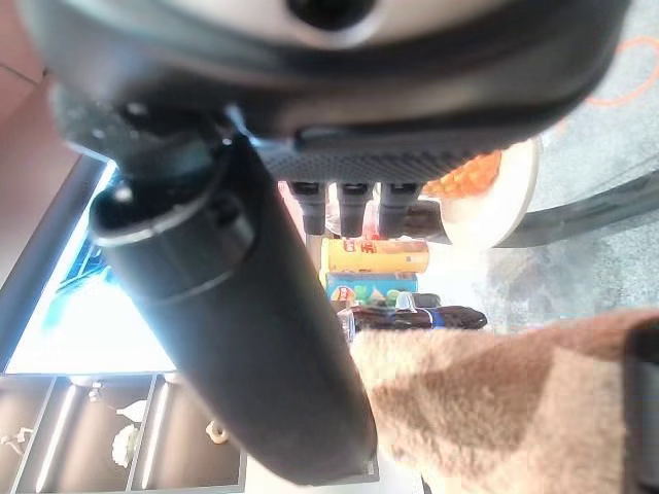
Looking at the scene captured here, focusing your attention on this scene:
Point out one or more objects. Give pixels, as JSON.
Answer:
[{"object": "yellow can", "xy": [373, 255]}]

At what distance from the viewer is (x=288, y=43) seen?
0.04m

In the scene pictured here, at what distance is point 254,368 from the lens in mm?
70

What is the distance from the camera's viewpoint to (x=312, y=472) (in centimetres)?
9.3

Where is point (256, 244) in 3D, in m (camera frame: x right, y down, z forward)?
(-0.014, -0.002, 0.061)

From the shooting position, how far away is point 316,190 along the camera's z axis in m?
0.13

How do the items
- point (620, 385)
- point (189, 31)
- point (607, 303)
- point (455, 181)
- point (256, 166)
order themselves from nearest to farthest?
point (189, 31) < point (256, 166) < point (620, 385) < point (455, 181) < point (607, 303)

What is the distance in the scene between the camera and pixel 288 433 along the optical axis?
0.08m

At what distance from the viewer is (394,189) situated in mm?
126

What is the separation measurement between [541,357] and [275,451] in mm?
94

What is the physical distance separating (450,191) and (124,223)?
0.46 m

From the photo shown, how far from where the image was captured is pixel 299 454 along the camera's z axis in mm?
87

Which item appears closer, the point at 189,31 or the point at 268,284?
the point at 189,31

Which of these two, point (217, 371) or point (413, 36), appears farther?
point (217, 371)

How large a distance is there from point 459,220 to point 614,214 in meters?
0.38

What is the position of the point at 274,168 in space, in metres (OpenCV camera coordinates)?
(-0.014, -0.023, 0.081)

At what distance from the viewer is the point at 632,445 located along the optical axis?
0.07m
